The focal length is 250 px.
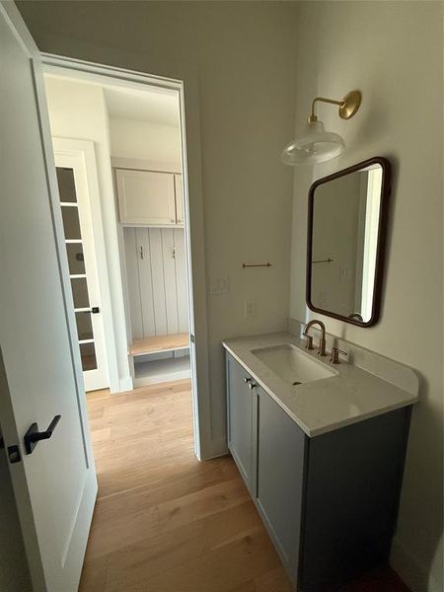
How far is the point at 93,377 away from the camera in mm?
2668

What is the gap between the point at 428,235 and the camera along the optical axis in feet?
3.07

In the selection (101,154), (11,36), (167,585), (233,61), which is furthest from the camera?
(101,154)

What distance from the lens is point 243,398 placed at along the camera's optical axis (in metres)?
1.43

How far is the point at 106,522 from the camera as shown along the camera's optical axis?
138 centimetres

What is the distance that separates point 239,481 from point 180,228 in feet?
8.03

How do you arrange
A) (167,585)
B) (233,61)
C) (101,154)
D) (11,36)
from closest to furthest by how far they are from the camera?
1. (11,36)
2. (167,585)
3. (233,61)
4. (101,154)

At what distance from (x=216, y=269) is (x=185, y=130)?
31.3 inches

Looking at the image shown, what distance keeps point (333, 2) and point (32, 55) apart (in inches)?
56.6

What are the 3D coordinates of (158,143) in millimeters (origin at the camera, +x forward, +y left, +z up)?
(2691, 686, 1643)

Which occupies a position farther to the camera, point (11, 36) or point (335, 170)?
point (335, 170)

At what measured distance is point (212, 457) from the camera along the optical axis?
1794 mm

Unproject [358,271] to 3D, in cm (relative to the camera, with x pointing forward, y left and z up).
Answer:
(126, -69, 12)

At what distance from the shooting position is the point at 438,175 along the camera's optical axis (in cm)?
89

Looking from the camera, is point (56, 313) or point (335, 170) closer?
point (56, 313)

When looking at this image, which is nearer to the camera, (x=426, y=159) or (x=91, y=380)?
(x=426, y=159)

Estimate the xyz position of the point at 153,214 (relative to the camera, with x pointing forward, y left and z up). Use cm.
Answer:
(265, 73, 87)

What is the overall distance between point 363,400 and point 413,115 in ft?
3.64

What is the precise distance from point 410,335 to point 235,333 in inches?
38.2

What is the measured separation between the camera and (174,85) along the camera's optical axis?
4.47 ft

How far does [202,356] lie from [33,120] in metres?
1.42

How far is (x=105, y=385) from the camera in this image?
2734mm

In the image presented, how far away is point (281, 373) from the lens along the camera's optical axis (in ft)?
4.77
